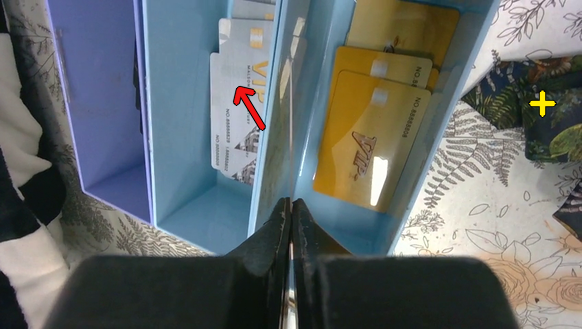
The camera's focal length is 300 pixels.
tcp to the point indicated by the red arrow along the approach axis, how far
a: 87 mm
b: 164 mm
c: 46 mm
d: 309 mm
a

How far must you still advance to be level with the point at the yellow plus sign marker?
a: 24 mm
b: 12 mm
a

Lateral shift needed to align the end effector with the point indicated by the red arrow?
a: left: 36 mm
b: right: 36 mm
a

